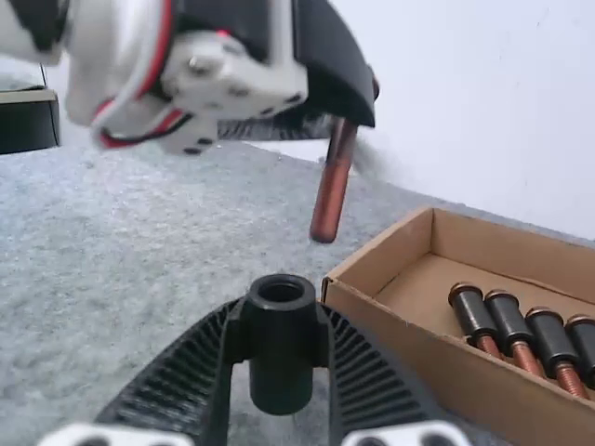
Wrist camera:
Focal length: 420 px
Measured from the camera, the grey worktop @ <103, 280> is 278 mm away.
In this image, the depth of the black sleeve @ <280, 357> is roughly 112 mm.
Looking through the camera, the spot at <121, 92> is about 92 mm away.
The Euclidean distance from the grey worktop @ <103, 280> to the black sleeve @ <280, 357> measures 210 mm.
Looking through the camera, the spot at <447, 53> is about 437 mm away.
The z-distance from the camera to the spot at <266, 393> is 118 mm.
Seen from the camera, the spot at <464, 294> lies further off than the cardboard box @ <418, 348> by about 67 mm.
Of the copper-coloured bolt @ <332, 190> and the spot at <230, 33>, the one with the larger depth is the copper-coloured bolt @ <332, 190>.
